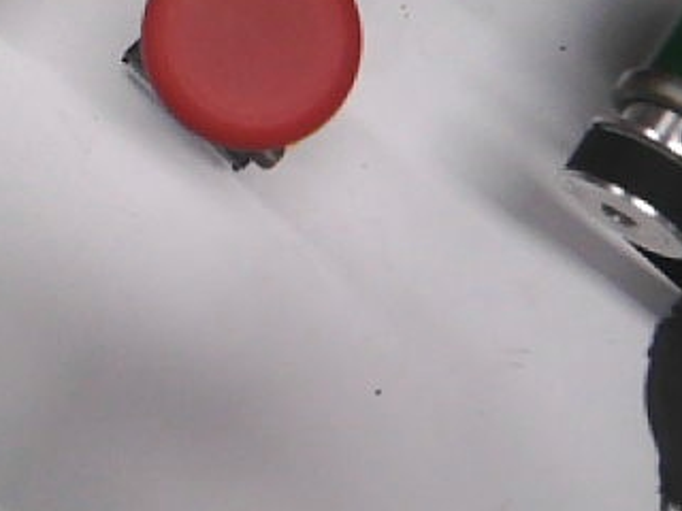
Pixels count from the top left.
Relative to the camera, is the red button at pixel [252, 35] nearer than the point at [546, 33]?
Yes.

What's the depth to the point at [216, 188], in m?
Around 0.246 metres.

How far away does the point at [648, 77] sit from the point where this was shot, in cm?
Around 19.8 centimetres.

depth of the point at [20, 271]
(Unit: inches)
Around 9.4 inches.

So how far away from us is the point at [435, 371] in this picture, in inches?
Around 10.2 inches.

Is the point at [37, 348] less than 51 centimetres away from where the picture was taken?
Yes.

